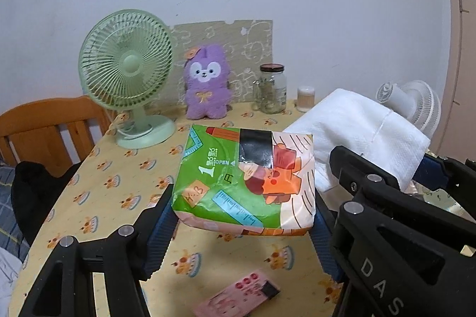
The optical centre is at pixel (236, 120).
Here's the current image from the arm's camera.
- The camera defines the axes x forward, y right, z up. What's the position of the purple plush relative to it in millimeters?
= 605, -95, 172
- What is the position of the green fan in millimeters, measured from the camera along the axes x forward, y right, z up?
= 371, -225, 154
